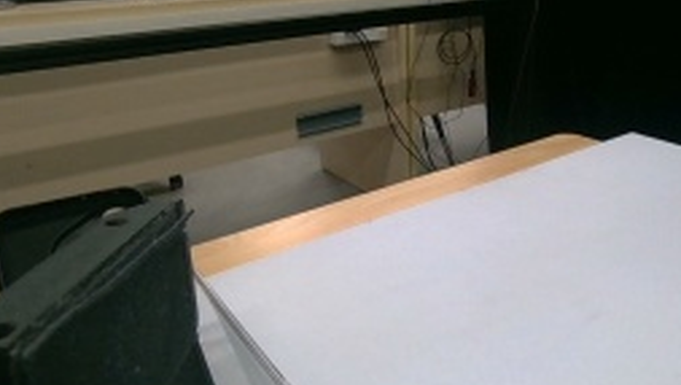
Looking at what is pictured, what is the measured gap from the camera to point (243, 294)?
43.7 centimetres

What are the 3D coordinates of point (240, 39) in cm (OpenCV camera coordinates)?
(-19.2, -30.2, 117.1)

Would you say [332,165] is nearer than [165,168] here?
No

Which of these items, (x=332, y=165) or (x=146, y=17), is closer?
(x=146, y=17)

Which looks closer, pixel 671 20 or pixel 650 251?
pixel 650 251

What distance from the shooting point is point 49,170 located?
1.403 metres

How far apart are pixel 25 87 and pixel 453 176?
1.049 m

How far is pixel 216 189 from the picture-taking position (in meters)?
2.295

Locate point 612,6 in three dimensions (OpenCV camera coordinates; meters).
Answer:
(0.721, -0.494, 1.464)

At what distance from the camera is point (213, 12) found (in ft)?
4.676

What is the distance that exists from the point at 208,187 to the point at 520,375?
2085 mm

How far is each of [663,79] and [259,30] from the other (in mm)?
972

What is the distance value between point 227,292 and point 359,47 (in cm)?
135.2

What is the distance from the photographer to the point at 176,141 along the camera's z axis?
1.531 m

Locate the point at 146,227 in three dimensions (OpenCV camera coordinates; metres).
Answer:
(-0.027, 0.005, 0.085)

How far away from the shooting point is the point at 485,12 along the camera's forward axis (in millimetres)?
1481

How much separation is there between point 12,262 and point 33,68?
32.09 inches

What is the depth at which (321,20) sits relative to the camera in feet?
4.063

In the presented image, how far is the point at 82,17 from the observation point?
50.88 inches

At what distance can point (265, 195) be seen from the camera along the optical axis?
2.209m

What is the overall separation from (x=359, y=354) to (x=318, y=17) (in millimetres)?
986

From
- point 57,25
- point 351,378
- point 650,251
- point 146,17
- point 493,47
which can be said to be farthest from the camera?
point 493,47

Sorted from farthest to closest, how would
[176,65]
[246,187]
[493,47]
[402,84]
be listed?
[246,187], [402,84], [493,47], [176,65]
